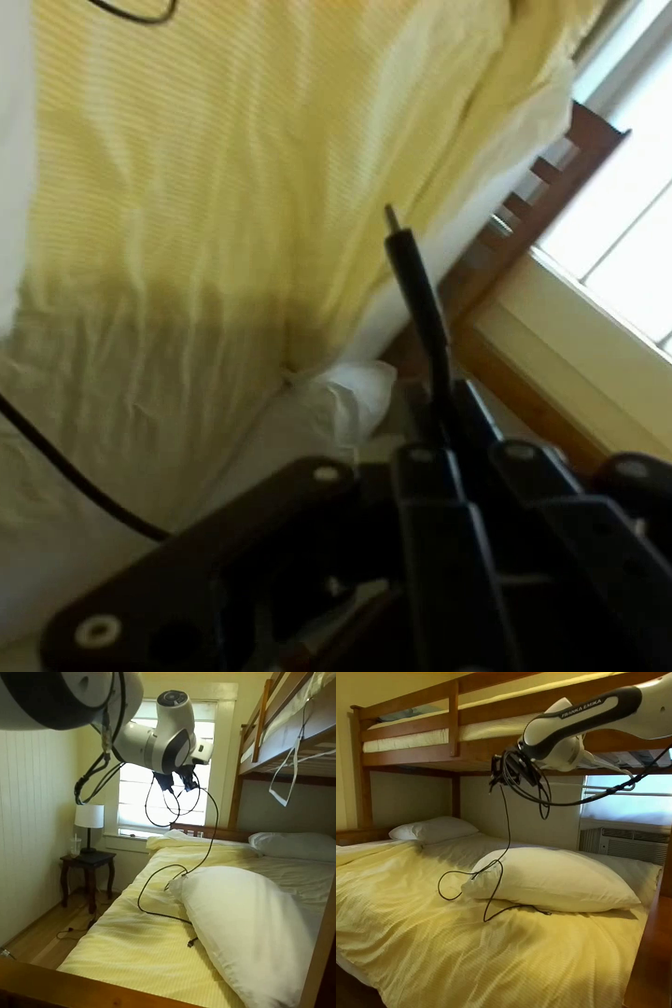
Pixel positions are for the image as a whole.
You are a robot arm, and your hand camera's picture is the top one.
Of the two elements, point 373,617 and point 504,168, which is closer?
point 373,617

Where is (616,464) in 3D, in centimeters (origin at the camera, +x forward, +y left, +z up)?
(12.2, -4.9, -2.3)

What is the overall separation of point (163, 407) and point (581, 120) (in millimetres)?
1104

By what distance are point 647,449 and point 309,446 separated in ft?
2.808

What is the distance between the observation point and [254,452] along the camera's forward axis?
1513 mm

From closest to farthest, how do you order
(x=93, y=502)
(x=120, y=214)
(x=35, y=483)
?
1. (x=120, y=214)
2. (x=35, y=483)
3. (x=93, y=502)

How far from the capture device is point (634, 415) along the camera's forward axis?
170.6cm

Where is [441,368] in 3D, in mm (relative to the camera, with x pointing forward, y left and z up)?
(154, -23, -7)

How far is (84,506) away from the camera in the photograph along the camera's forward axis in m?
1.214

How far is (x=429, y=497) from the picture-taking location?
0.107m

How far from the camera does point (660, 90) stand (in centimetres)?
160.6

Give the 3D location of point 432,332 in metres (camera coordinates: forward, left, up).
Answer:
(0.151, -0.021, 0.001)

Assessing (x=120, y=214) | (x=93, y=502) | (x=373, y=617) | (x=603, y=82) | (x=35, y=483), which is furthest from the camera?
(x=603, y=82)

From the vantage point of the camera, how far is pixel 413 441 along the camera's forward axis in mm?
138

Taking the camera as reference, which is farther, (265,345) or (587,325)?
(587,325)

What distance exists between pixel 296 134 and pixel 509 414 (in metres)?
1.130

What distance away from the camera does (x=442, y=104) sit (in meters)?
1.062

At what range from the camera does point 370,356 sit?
170.0cm

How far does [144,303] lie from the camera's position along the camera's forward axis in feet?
2.964

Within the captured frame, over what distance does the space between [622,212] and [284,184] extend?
1.079 m

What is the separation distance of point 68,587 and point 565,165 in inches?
54.73

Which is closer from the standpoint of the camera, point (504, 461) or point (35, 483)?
point (504, 461)

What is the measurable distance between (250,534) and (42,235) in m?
0.670
